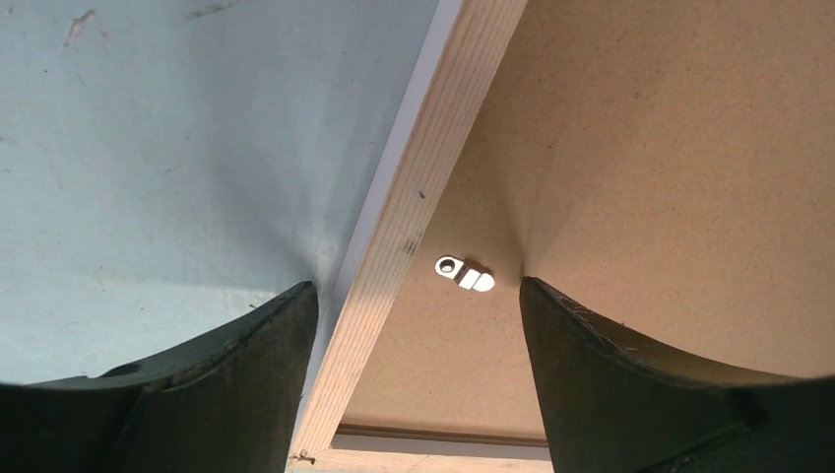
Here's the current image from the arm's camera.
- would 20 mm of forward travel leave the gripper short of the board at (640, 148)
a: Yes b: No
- a
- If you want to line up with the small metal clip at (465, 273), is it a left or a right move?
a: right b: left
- a
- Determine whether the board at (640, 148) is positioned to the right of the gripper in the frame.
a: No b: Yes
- b
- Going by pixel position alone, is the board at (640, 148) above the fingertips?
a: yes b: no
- a
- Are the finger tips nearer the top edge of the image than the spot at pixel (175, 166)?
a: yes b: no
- b
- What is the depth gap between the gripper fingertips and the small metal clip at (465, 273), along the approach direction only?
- 11 mm
